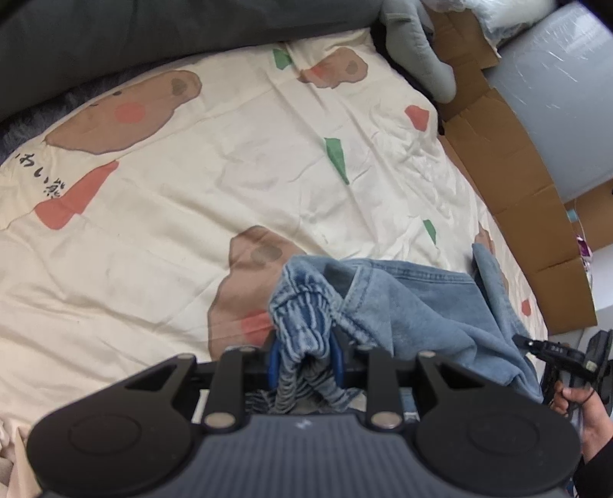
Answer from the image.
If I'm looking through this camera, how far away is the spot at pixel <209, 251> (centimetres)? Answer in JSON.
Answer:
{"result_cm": 24.2}
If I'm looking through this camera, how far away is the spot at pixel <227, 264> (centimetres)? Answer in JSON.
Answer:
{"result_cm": 24.6}
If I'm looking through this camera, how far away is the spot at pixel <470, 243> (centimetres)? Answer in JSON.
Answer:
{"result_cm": 48.8}
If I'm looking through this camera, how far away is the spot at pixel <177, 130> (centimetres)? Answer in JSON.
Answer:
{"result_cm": 25.5}
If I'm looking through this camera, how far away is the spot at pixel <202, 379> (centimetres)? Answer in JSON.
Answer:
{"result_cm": 8.9}
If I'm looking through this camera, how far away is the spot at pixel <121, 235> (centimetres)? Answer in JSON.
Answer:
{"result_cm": 20.3}
